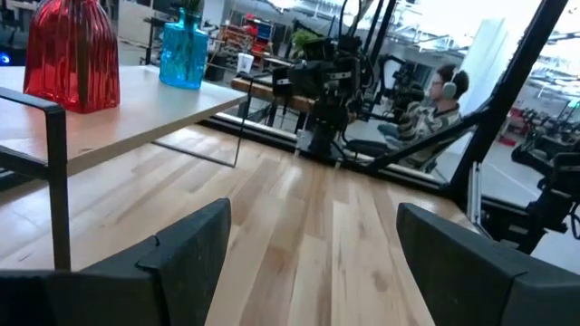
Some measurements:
Is point (x=31, y=71) nearer than 37 centimeters to the camera or not? (yes/no)
yes
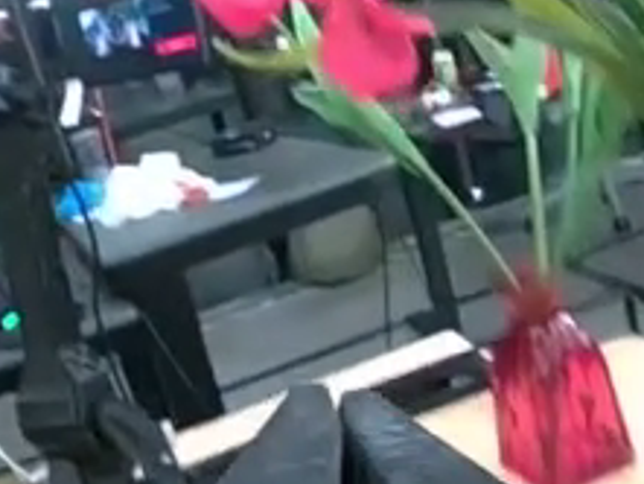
Is point (x=196, y=155) nearer than 100 centimeters to the camera or not? (yes/no)
no
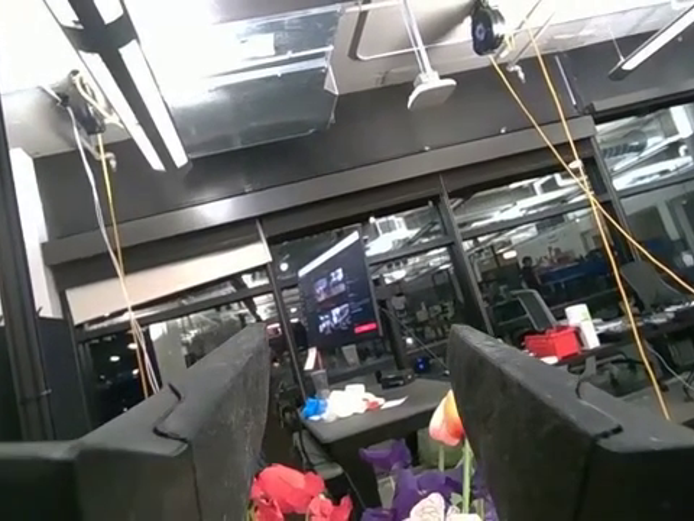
Is point (x=524, y=445) nearer than 10 centimeters to the camera or not? (yes/no)
yes
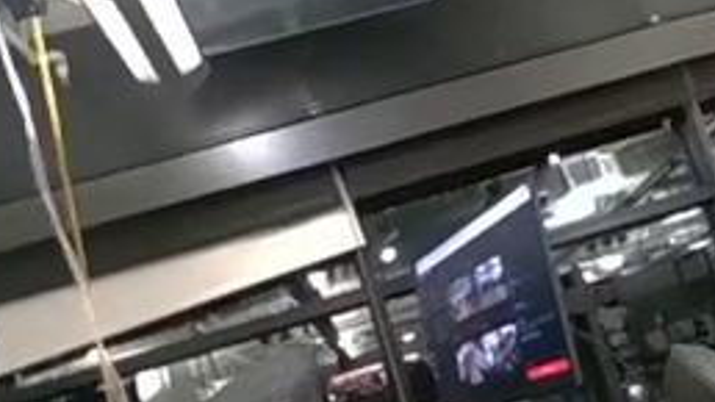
Is point (x=455, y=336) nearer than 74 centimeters to the camera or not? (yes/no)
no
